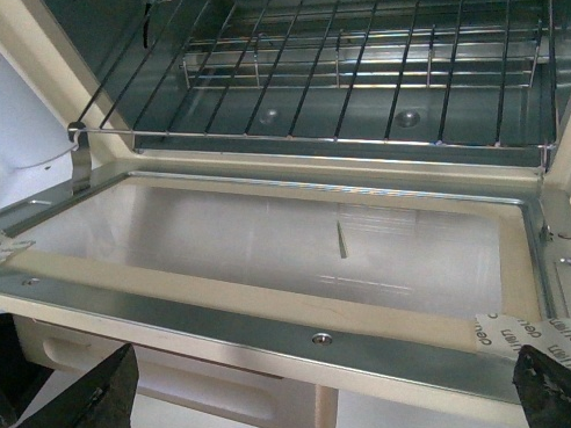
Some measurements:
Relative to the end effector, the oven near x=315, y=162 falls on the right.
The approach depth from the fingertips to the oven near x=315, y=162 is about 17 centimetres.
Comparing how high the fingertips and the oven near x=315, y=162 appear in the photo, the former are lower.
